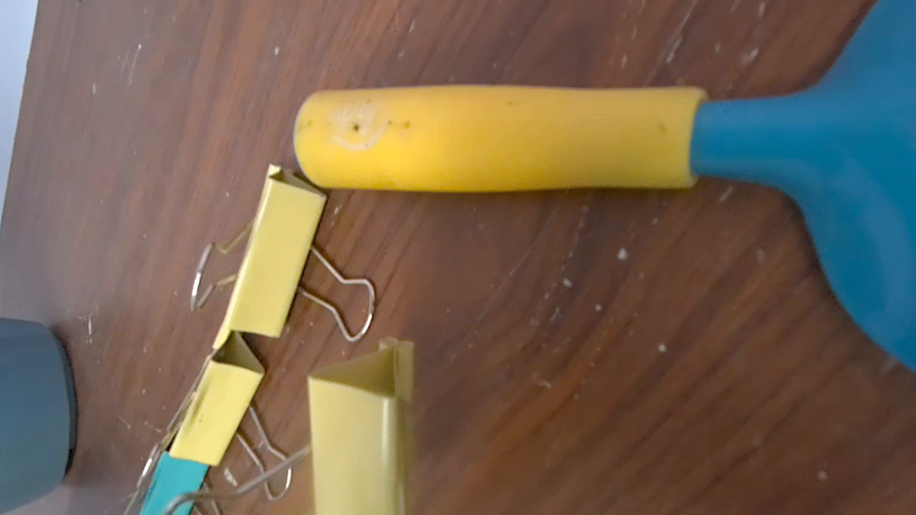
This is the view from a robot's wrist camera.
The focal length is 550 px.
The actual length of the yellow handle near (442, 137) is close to 9.3 centimetres.
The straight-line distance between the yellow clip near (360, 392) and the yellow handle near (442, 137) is 5.6 centimetres.
